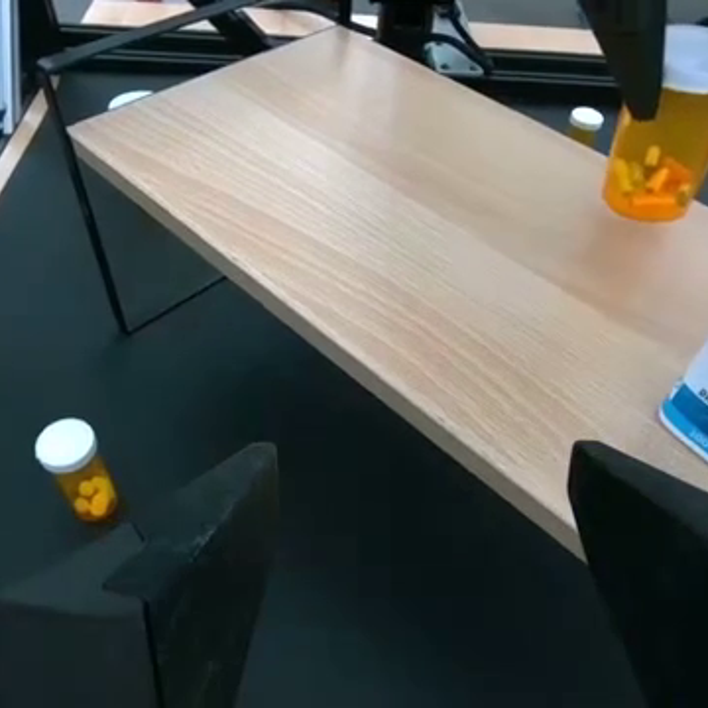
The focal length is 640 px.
Input: Before the grasp: does the white cap at column 67, row 439 fit within a 5cm grip aperture?
Options: Yes | No
Output: Yes
